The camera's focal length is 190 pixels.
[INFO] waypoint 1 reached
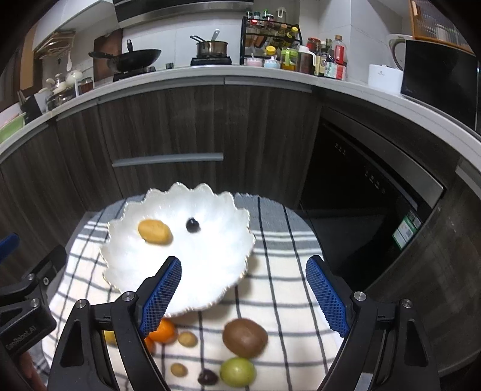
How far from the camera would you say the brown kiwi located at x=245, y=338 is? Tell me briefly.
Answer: Estimated at 19.4 centimeters.
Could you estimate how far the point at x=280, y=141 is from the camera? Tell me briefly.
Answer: Its depth is about 77.5 centimeters.
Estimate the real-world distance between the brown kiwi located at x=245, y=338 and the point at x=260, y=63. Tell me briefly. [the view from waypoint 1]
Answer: ~106.8 centimeters
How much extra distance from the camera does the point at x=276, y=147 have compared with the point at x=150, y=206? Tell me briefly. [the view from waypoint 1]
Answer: Roughly 42.0 centimeters.
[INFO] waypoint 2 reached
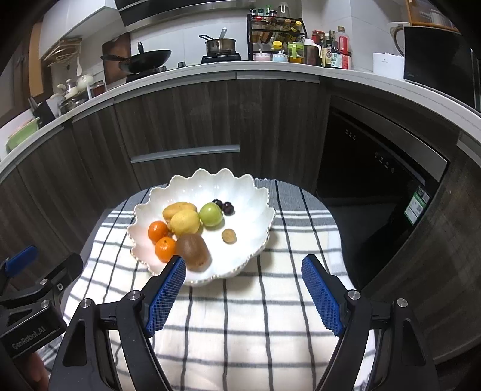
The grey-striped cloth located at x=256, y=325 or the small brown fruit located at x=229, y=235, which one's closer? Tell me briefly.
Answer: The grey-striped cloth, by the look of it.
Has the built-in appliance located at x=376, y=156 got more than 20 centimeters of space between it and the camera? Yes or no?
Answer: Yes.
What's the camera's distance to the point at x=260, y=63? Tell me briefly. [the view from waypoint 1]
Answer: Roughly 75.0 centimeters.
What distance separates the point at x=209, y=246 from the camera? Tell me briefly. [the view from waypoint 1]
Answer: Depth: 35.2 centimeters.
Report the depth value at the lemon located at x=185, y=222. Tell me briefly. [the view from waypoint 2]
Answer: Maybe 33.1 centimeters.
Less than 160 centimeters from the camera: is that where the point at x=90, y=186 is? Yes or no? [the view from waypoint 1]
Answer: Yes.
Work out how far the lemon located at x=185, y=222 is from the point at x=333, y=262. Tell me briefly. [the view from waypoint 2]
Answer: ~28.7 centimeters
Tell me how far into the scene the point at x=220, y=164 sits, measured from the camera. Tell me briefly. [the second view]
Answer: Maybe 88.6 centimeters.
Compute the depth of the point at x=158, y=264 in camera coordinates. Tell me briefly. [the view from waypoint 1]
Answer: Somewhere near 31.4 centimeters.
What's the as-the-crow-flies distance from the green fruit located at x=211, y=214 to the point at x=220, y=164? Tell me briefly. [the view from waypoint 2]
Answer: roughly 57.7 centimeters
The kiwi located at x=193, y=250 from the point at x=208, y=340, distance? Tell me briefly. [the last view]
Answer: I'd say 14.6 centimeters.
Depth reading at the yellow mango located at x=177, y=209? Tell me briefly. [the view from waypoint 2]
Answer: Close to 37.4 centimeters.
